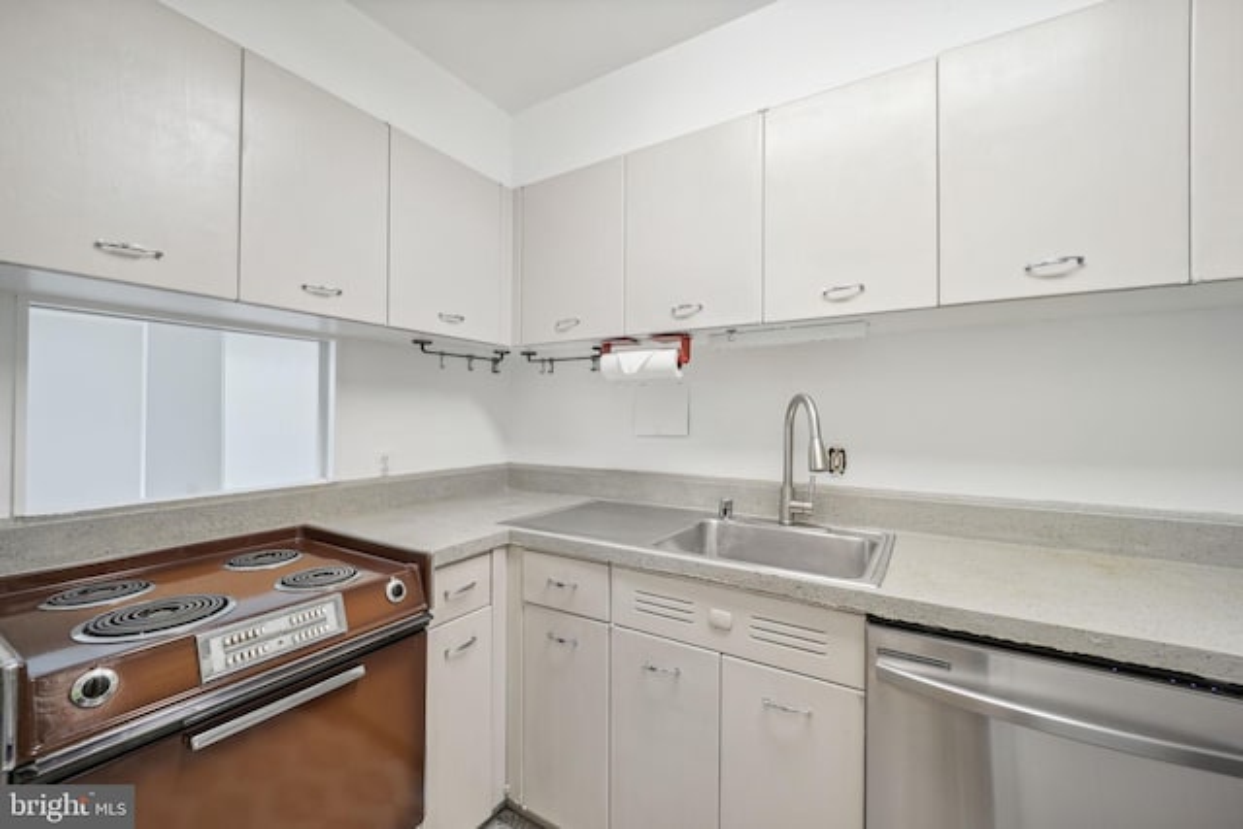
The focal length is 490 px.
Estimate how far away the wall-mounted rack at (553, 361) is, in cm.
229.7
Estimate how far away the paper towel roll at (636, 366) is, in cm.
167.9
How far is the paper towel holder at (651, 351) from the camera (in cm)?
169.6
